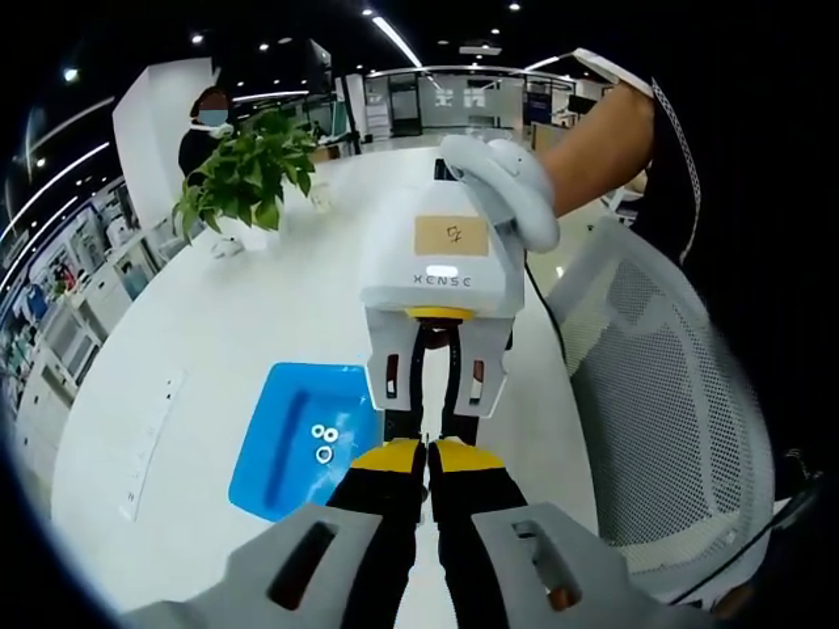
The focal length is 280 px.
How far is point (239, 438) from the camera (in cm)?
25.8
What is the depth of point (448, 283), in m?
0.091
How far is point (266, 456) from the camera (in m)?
0.227
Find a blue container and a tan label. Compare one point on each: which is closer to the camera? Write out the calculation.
Blue container: at (278, 475), depth: about 22.6 cm
Tan label: at (438, 235), depth: about 9.2 cm
Comparison: 9.2 < 22.6
Answer: tan label
